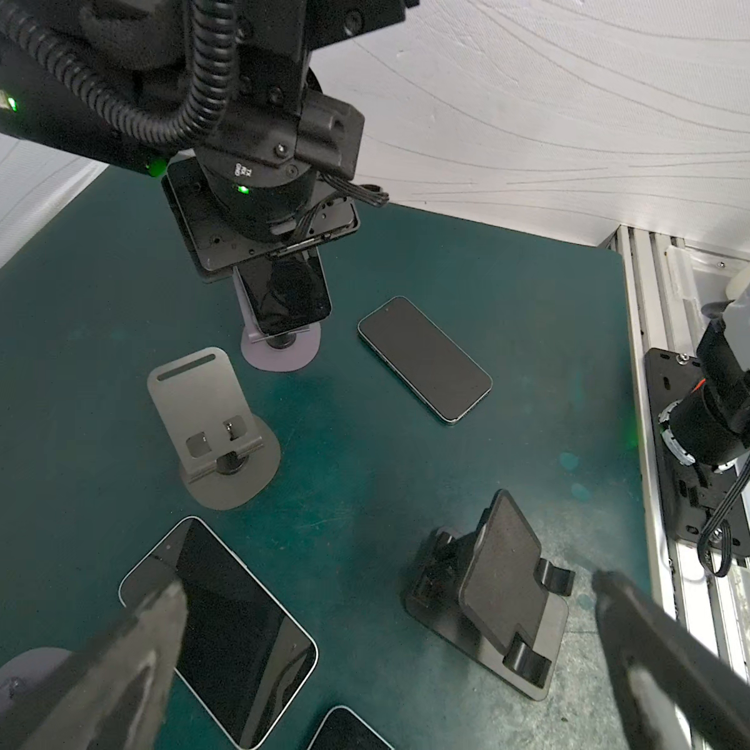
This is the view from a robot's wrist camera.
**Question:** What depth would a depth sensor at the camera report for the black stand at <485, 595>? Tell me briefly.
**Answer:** About 23.5 centimetres.

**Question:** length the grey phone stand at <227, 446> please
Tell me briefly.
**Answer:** around 13.1 centimetres

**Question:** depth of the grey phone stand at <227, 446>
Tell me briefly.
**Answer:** It's about 32.2 centimetres away.

